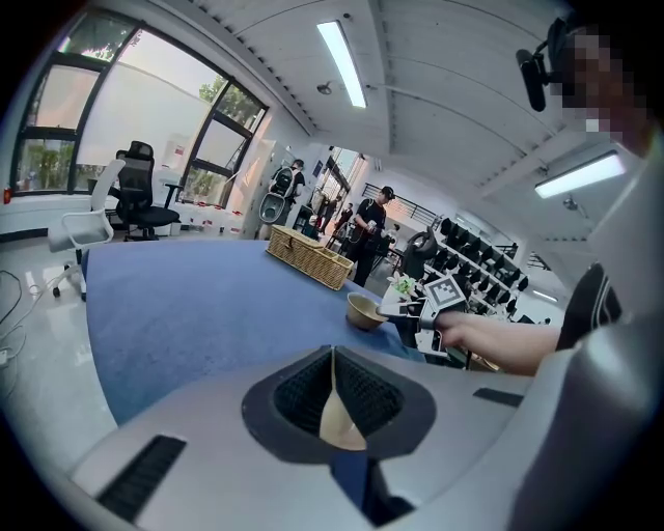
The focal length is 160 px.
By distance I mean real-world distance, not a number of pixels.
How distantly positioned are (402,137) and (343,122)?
116.8 centimetres

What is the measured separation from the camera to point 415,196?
4.046 meters

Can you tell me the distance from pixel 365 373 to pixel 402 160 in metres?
3.696

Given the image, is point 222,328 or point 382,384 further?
point 222,328

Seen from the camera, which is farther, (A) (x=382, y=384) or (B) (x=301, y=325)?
(B) (x=301, y=325)

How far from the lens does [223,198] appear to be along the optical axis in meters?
2.608

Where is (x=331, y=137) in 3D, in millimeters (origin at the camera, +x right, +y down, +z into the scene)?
(31, -3019, 3035)

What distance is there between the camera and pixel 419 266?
2.794 ft

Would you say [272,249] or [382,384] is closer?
[382,384]

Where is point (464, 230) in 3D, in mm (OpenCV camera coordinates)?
(2011, -542, 1898)

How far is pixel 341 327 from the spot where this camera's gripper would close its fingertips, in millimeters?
245

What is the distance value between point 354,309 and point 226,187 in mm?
3435

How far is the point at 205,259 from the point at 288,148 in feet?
10.260

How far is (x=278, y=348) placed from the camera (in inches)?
8.41

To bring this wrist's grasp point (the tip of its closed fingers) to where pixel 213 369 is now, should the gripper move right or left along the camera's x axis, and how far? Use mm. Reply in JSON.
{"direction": "left", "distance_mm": 143}

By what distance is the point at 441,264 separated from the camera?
212.7 cm

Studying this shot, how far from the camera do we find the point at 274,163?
2418 mm

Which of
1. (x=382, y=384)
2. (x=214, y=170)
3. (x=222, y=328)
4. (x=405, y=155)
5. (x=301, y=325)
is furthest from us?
(x=405, y=155)

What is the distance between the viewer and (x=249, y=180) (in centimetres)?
242.0

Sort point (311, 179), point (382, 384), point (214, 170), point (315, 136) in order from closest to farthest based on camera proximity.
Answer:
point (382, 384)
point (214, 170)
point (315, 136)
point (311, 179)

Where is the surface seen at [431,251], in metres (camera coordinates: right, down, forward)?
(0.558, -0.085, 0.778)

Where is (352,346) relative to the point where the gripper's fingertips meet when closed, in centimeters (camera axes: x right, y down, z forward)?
(3.6, 10.6, 17.8)

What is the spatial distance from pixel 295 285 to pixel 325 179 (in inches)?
203.22

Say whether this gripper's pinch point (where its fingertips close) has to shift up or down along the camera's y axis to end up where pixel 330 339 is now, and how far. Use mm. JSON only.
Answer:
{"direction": "down", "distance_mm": 87}

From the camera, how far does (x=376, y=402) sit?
0.204ft

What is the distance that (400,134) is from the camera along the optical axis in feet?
6.750

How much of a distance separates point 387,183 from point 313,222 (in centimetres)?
257.0
